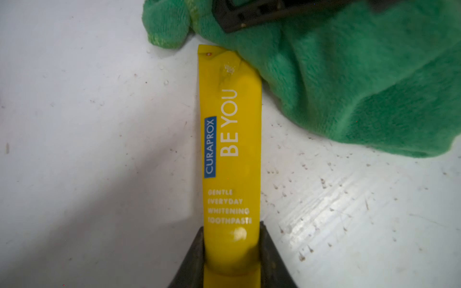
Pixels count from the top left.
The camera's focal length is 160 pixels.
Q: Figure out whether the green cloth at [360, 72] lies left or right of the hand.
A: The answer is right.
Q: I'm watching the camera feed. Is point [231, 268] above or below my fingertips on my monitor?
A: In the picture, point [231, 268] is below the fingertips.
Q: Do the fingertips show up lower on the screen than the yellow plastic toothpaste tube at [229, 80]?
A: Yes.
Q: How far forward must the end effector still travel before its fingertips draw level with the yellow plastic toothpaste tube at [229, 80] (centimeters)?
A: 4cm ahead.
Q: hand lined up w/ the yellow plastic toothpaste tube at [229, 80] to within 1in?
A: No
